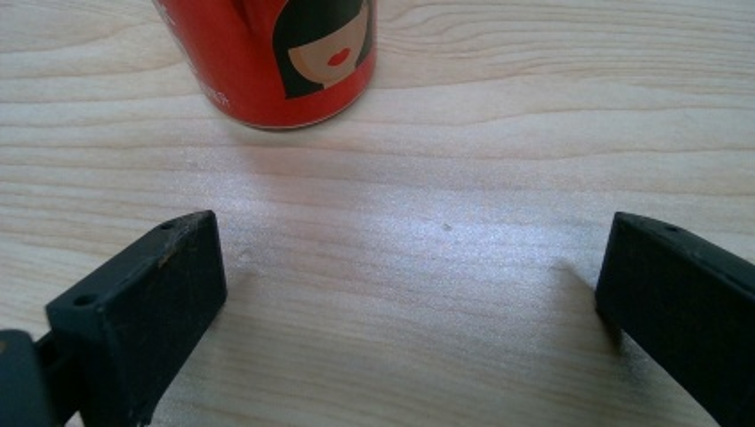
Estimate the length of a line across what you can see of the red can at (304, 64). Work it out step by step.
True size ≈ 4.9 cm
Edge pixels: (189, 64), (373, 64)
Size in pixels = 373 − 189 = 184 px
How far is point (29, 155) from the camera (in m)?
0.11
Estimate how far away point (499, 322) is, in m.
0.09
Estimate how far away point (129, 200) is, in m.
0.11
